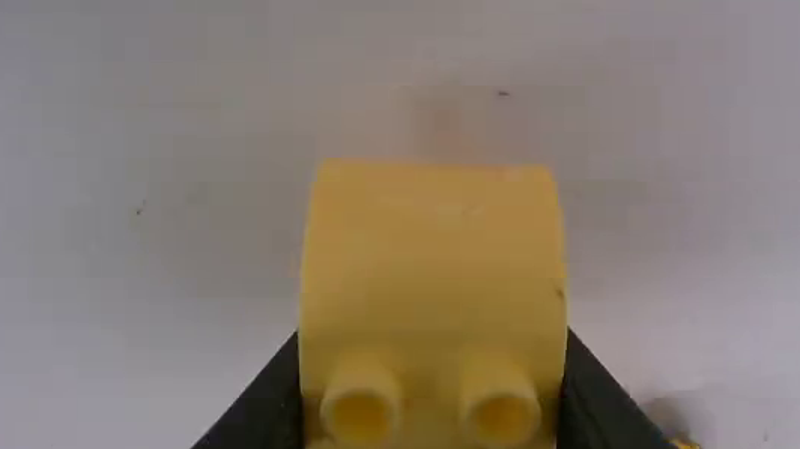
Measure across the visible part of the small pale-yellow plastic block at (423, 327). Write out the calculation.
Actual span ~ 3.3 cm
Opposite edges: (300, 327), (566, 327)
Apparent span = 566 - 300 = 266 px
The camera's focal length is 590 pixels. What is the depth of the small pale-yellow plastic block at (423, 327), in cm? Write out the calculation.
Distance from the camera = focal length * actual span / apparent span = 590 * 3.3 / 266 = 7.3 cm
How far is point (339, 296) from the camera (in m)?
0.071
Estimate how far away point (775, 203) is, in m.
0.114
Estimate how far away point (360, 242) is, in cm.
7.3
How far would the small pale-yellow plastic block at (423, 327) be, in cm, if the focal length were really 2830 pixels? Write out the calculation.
Distance from the camera = focal length * actual span / apparent span = 2830 * 3.3 / 266 = 35.1 cm
